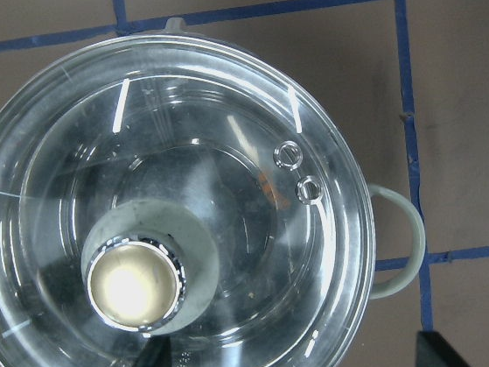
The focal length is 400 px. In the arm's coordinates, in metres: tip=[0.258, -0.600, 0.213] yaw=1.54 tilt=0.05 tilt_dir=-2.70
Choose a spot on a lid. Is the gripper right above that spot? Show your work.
Lid: at (172, 191)
Where the gripper would land: (281, 259)
Error right in the picture ≈ -0.084 m
Error up in the picture ≈ 0.055 m
Picture right, in the arm's axes = (cos(yaw), sin(yaw)) = (cos(1.54), sin(1.54)) = (0.031, 1.000)
Picture up, in the arm's axes = (-sin(yaw), cos(yaw)) = (-1.000, 0.031)
Move = error right * picture right + error up * picture up = -0.084 * (0.031, 1.000) + 0.055 * (-1.000, 0.031) = (-0.058, -0.082) m
New position = tip + move = (0.258, -0.600) + (-0.058, -0.082) = (0.200, -0.682) m
Distance to move = sqrt((-0.058)^2 + (-0.082)^2) = 0.100 m
Lined up (within 0.02 m)? 0.100 >= 0.02, so no
